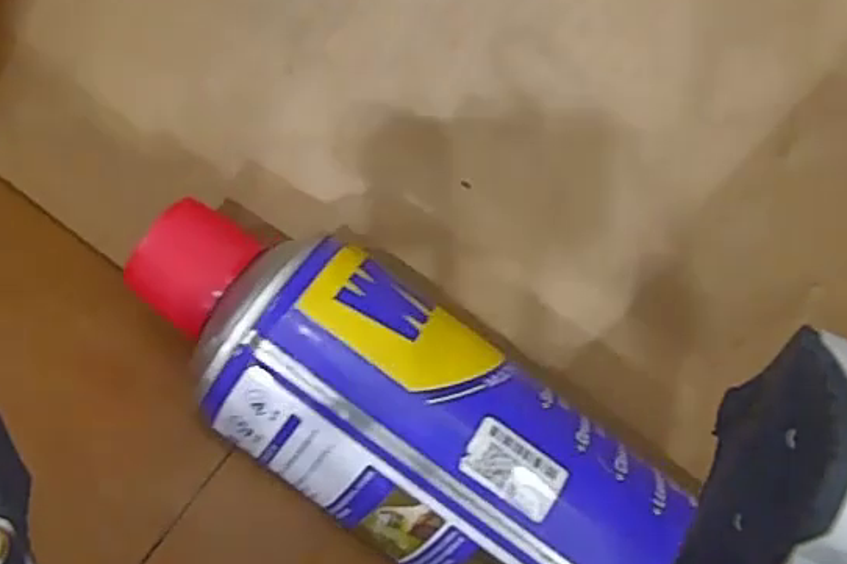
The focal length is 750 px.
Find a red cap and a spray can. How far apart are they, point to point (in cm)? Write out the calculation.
Red cap: pixel (192, 252), depth ≈ 20.6 cm
Spray can: pixel (332, 372), depth ≈ 18.4 cm
Gap in the image plane ≈ 5.0 cm
Depth gap = 20.6 − 18.4 = 2.2 cm
Distance = √(gap in the image plane² + depth gap²) = √(5.0² + 2.2²) = 5.5 cm
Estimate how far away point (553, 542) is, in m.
0.184
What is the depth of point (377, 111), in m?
0.224
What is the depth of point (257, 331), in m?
0.187
